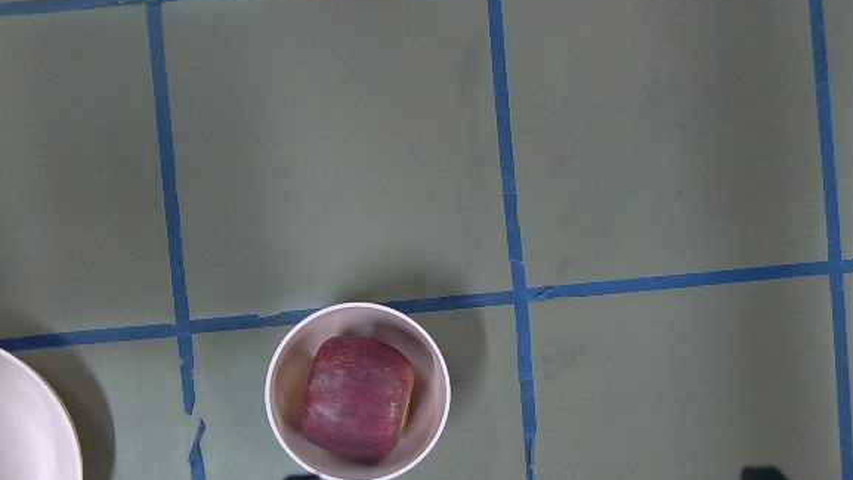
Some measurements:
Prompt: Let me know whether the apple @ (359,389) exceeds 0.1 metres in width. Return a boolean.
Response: false

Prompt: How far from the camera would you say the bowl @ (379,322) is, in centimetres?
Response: 47.6 centimetres

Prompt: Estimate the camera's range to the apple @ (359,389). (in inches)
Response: 17.6 inches

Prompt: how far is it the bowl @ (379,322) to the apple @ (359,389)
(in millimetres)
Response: 50 millimetres

